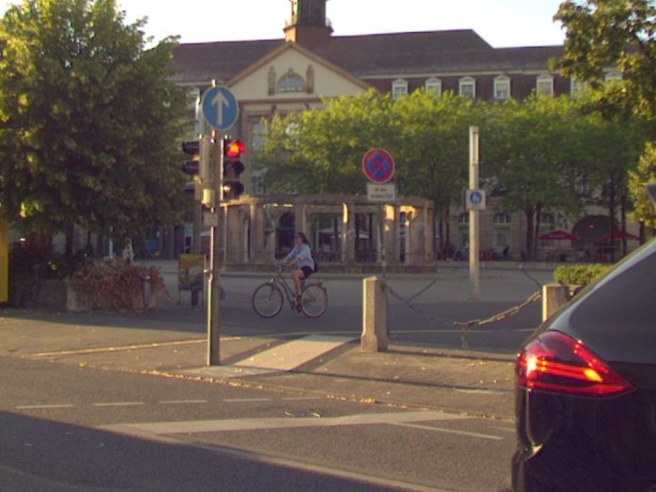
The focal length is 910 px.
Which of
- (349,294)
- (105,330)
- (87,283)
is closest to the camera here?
(105,330)

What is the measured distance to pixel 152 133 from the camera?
20436 millimetres

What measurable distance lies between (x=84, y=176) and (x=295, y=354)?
8.10 m

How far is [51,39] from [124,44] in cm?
161

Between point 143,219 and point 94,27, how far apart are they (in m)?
4.70

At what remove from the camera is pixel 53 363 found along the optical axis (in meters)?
13.0

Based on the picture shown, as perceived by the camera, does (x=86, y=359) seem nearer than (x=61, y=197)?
Yes

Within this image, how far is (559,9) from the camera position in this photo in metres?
16.7

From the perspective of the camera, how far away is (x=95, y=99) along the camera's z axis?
754 inches

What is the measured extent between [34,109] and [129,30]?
2736mm

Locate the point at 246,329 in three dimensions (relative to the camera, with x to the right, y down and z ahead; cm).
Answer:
(-155, 151, 1707)

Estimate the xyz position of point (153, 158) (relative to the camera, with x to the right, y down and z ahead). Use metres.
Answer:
(-4.01, -1.94, 20.48)

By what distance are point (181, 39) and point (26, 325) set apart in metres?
7.40

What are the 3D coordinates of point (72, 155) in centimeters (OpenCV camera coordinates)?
(-545, -188, 1901)

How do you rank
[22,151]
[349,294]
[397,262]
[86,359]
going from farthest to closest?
[397,262] > [349,294] > [22,151] > [86,359]

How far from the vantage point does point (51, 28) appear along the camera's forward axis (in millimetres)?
19642

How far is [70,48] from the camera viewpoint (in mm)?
20244

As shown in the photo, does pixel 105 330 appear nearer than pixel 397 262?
Yes

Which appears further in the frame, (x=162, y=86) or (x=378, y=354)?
(x=162, y=86)

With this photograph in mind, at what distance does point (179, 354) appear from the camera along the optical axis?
13690mm

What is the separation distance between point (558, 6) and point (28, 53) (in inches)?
429

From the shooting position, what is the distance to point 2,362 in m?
12.7

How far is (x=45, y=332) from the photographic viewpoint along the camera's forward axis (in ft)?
55.4
